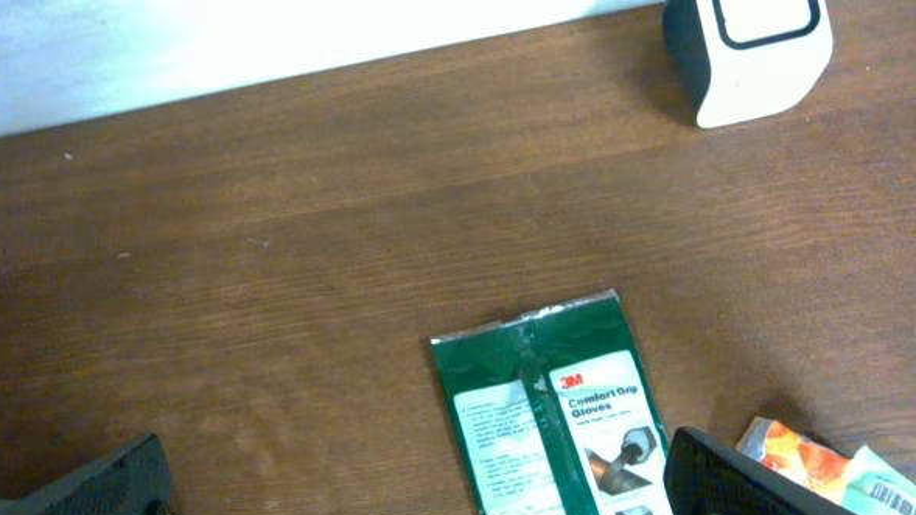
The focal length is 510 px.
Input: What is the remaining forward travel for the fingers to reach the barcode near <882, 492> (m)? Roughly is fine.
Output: about 0.15 m
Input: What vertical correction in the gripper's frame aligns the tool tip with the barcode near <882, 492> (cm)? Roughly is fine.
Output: down 18 cm
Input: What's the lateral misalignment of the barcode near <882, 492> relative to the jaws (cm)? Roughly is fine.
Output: right 28 cm
